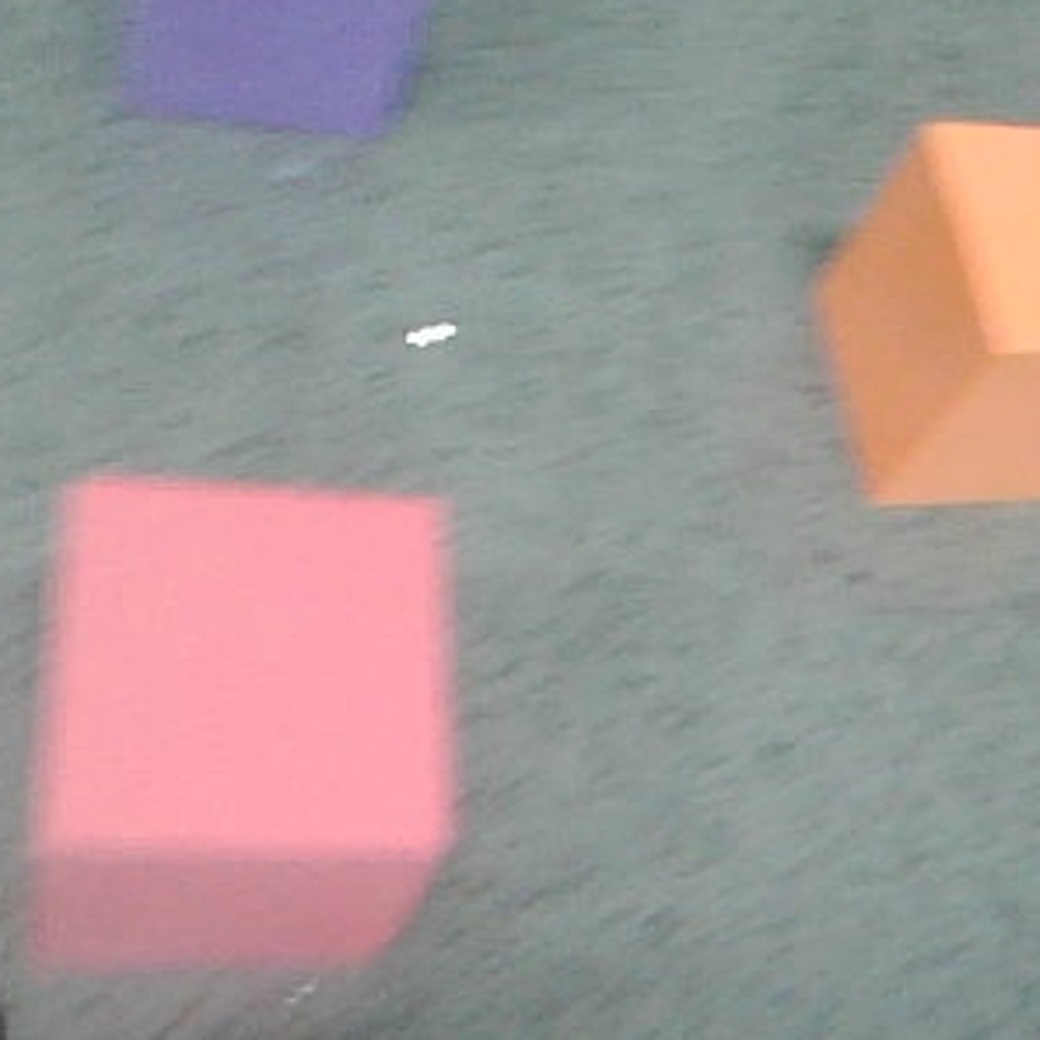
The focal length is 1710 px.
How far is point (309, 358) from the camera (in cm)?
37.1
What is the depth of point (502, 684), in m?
0.347
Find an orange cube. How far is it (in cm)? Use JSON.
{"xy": [1027, 302], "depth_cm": 35.4}
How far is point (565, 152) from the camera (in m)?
0.424
